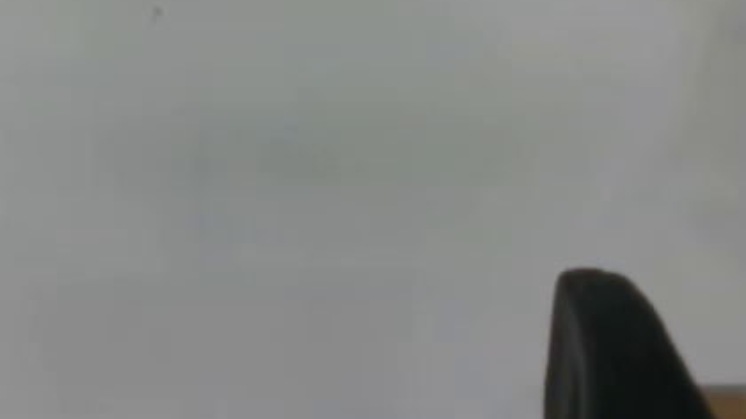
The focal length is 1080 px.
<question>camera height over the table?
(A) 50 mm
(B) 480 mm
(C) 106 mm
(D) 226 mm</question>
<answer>B</answer>
